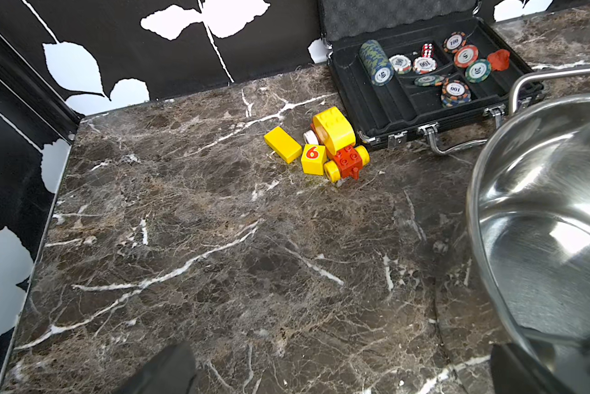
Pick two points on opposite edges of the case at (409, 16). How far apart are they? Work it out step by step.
Real size ≈ 29.7 cm
Opposite edges: (323, 35), (480, 2)
Apparent size = √((480 − 323)² + (35 − 2)²) = 160 px
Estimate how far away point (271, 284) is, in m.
0.361
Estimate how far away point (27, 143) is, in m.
0.481
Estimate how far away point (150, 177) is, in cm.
45.8
